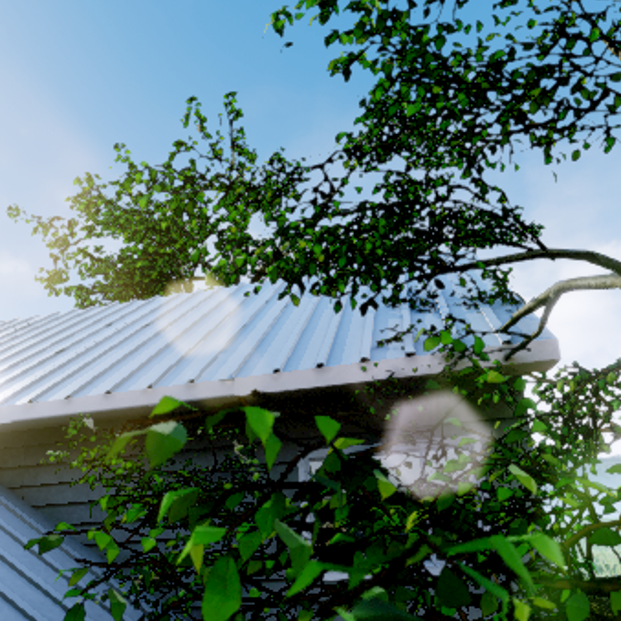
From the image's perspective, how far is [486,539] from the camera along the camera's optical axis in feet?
1.23

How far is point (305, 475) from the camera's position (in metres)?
6.41

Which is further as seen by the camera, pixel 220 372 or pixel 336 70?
pixel 220 372

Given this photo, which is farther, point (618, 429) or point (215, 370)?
point (215, 370)

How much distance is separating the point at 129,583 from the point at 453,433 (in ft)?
13.1

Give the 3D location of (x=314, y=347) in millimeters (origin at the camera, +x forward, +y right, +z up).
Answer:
(6937, 36, -474)

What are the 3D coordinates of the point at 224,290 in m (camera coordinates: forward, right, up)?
(12.51, -1.84, 0.35)

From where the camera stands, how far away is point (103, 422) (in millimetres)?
7077

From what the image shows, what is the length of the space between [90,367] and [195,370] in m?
2.09

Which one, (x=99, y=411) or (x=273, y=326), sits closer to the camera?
(x=99, y=411)

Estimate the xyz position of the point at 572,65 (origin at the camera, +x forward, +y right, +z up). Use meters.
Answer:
(3.36, 1.41, 1.30)

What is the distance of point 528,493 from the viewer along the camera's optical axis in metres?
3.95

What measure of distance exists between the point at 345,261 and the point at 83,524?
5.31 metres

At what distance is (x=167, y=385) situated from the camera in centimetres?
642

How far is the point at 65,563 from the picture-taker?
5937mm

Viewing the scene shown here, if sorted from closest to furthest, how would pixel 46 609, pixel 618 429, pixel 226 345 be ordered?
pixel 618 429 → pixel 46 609 → pixel 226 345

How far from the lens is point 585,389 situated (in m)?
4.03

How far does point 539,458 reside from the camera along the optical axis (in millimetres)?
3997

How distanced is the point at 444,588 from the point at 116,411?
6.34m

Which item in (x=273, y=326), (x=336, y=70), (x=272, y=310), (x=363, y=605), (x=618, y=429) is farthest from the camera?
(x=272, y=310)

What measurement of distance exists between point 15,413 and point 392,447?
172 inches

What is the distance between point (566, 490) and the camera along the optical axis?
2.00 meters

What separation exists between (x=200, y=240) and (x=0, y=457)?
531 inches
